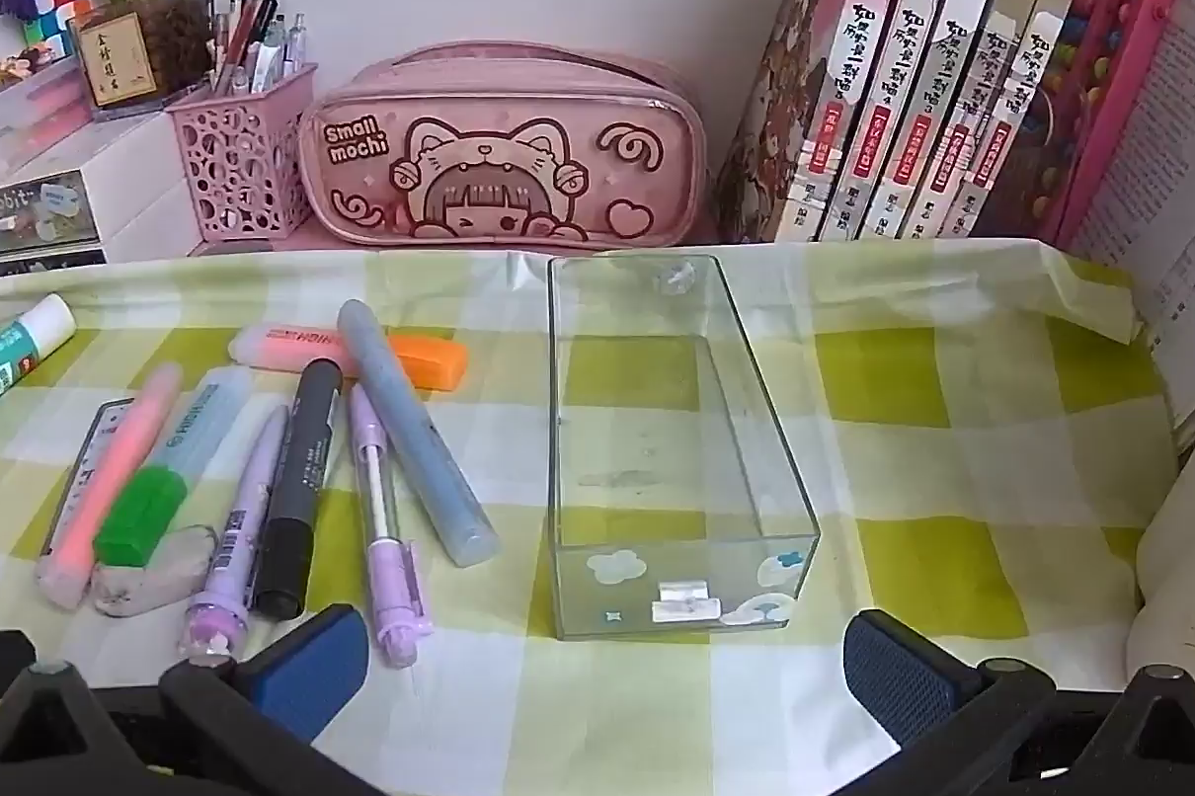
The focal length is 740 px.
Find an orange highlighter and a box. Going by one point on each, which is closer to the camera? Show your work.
Orange highlighter: at (433, 361), depth ≈ 30.4 cm
Box: at (679, 505), depth ≈ 26.2 cm
Comparison: 26.2 < 30.4
Closer to the camera: box
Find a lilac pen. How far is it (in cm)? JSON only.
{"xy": [400, 615], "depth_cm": 21.0}
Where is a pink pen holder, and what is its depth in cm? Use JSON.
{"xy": [241, 143], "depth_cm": 38.2}
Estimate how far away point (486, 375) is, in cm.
31.8
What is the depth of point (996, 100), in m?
0.24
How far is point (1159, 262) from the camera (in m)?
0.26
